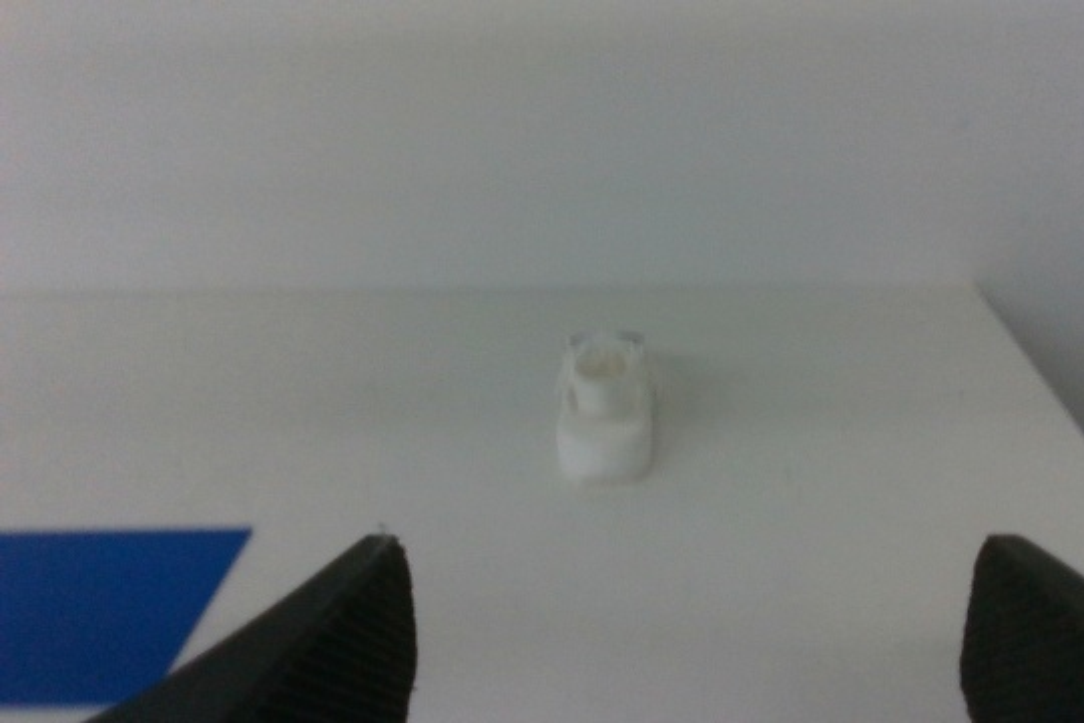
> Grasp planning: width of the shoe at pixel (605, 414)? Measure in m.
That'd be about 0.047m.
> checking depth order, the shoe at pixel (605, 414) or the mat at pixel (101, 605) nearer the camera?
The mat is closer.
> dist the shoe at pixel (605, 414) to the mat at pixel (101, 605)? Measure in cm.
The distance is about 22.5cm.
